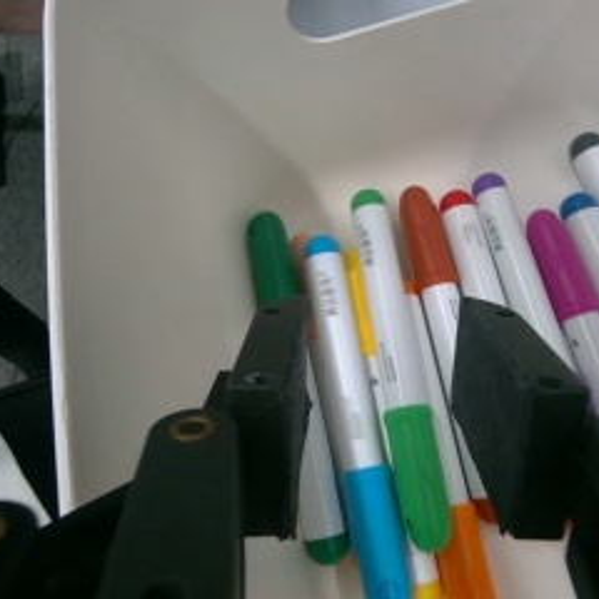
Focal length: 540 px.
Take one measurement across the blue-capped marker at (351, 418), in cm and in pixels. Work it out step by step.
Real span ≈ 1.8 cm
Edges: (328, 424), (374, 414)
Span in the image = √((374 − 328)² + (424 − 414)²) = 47 px
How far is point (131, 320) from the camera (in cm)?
10.8
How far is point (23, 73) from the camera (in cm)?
121.0
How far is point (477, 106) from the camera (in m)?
0.212
